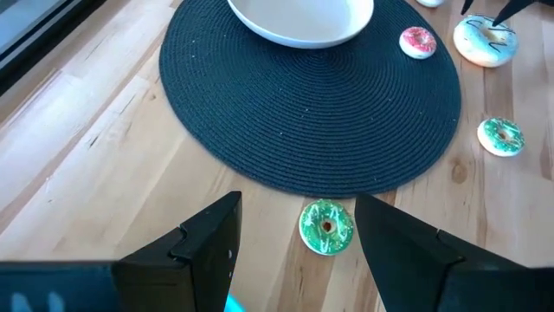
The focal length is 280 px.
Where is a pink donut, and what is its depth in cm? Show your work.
Position in the image: (418, 42)
Endpoints: (399, 42), (435, 42)
Apparent size = 435 - 399 = 36 px
Real size ≈ 4.9 cm
Distance from the camera = focal length · real size / apparent size = 280 · 4.9 / 36 = 38.1 cm
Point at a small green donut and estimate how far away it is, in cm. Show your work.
Position in the image: (325, 224)
Endpoints: (308, 205), (343, 250)
Apparent size = √((343 - 308)² + (250 - 205)²) = 57 px
Real size ≈ 4.9 cm
Distance from the camera = focal length · real size / apparent size = 280 · 4.9 / 57 = 24.1 cm
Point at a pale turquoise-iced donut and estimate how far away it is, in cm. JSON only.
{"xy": [486, 43], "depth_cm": 38.1}
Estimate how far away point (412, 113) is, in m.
0.338
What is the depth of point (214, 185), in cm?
26.6
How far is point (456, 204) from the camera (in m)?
0.294
